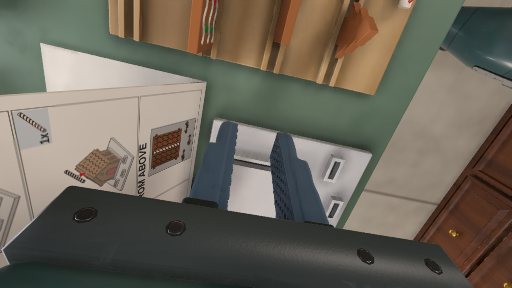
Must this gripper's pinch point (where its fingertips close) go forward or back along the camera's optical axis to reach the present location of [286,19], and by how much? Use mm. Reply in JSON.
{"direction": "forward", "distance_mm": 44}

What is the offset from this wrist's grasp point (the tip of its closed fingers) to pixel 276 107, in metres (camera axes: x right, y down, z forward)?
(0.029, -0.047, 0.159)

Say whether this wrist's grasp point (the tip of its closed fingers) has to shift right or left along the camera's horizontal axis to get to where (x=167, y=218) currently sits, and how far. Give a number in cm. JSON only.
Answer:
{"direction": "left", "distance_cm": 2.1}

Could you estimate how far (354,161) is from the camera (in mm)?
334

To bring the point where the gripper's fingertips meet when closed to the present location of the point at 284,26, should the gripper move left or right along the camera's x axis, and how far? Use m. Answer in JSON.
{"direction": "right", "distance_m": 0.026}

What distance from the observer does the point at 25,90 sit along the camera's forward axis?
0.960ft

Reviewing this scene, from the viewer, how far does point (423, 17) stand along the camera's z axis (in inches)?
10.63

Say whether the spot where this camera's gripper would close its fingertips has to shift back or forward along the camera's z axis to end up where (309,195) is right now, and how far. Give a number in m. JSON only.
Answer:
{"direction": "back", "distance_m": 0.053}

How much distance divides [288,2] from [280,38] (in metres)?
0.030

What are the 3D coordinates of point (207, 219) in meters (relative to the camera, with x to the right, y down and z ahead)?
(-0.013, 0.020, 0.061)

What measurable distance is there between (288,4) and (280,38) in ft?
0.091

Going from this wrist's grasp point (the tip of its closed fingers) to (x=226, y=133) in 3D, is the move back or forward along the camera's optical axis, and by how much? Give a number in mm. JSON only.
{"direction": "back", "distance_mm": 23}

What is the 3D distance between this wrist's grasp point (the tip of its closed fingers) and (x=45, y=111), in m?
0.141

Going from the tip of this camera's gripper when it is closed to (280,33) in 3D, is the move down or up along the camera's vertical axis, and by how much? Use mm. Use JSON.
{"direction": "up", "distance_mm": 101}

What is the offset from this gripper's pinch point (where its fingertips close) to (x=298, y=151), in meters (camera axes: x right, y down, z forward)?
(0.061, 0.013, 0.172)

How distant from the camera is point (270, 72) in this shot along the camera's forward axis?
29.2cm

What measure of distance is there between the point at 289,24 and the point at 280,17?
51 millimetres

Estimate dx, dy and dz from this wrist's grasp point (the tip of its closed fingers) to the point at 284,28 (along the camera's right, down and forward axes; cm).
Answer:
(2.5, -9.7, 4.6)

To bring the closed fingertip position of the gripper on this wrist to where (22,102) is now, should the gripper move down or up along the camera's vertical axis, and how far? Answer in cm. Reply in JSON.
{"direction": "up", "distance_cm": 2.3}

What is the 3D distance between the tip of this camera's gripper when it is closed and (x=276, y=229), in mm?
93
